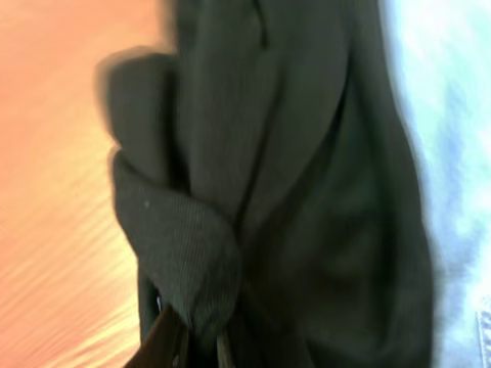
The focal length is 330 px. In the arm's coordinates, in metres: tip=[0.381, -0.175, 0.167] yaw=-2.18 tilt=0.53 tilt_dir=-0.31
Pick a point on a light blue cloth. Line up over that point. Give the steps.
Light blue cloth: pixel (457, 40)
Spot straight below the gripper: (236, 246)
Gap right in the picture ≈ 0.151 m
Gap up in the picture ≈ 0.142 m
Picture right, in the arm's axes = (cos(yaw), sin(yaw)) = (cos(-2.18), sin(-2.18)) = (-0.572, -0.820)
Picture up, in the arm's axes = (-sin(yaw), cos(yaw)) = (0.820, -0.572)
Move = gap right · picture right + gap up · picture up = 0.151 · (-0.572, -0.820) + 0.142 · (0.820, -0.572) = (0.030, -0.205) m
New position = tip + move = (0.381, -0.175) + (0.030, -0.205) = (0.411, -0.380) m
Distance to move = √(0.030² + (-0.205)²) = 0.207 m
Already lined up (within 0.02 m)? 0.207 ≥ 0.02, so no
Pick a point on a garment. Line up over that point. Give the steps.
Garment: pixel (267, 197)
Spot straight below the gripper: (236, 246)
Gap right in the picture ≈ 0.022 m
Gap up in the picture ≈ 0.035 m
Picture right, in the arm's axes = (cos(yaw), sin(yaw)) = (cos(-2.18), sin(-2.18)) = (-0.572, -0.820)
Picture up, in the arm's axes = (-sin(yaw), cos(yaw)) = (0.820, -0.572)
Move = gap right · picture right + gap up · picture up = 0.022 · (-0.572, -0.820) + 0.035 · (0.820, -0.572) = (0.016, -0.038) m
New position = tip + move = (0.381, -0.175) + (0.016, -0.038) = (0.397, -0.213) m
Distance to move = √(0.016² + (-0.038)²) = 0.041 m
Already lined up (within 0.02 m)? 0.041 ≥ 0.02, so no
